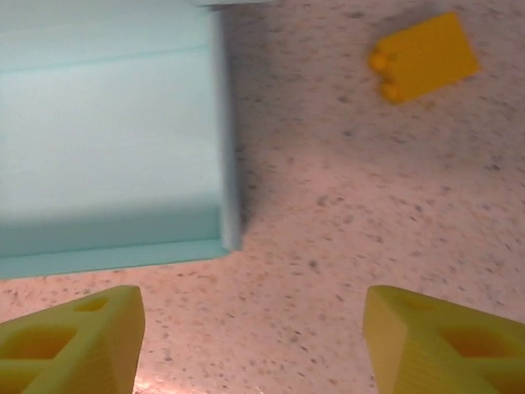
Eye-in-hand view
> Lining up with the small yellow block seen at (428, 55) — what's the left/right and up/down move for the gripper? Tell me briefly.
Roughly 3.3 inches right and 1.4 inches up.
> Depth of the small yellow block seen at (428, 55) from the viewer? Tell me briefly.
Looks like 7.2 inches.
